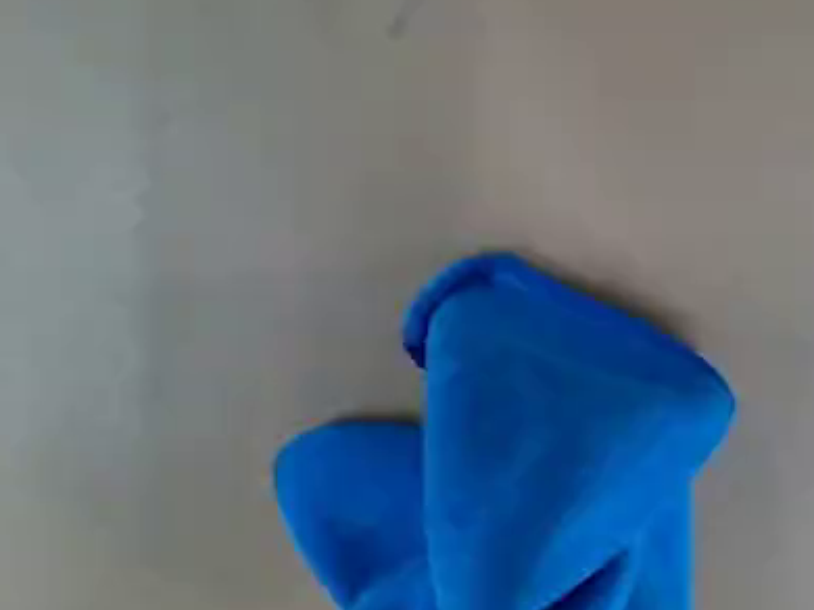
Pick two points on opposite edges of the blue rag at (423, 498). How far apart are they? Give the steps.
Actual span: about 13.9 cm
Edge pixels: (276, 474), (690, 542)
Apparent span = sqrt((690 - 276)^2 + (542 - 474)^2) = 420 px
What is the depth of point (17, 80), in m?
0.26
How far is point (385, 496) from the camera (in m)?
0.26
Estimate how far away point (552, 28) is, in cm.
22.9
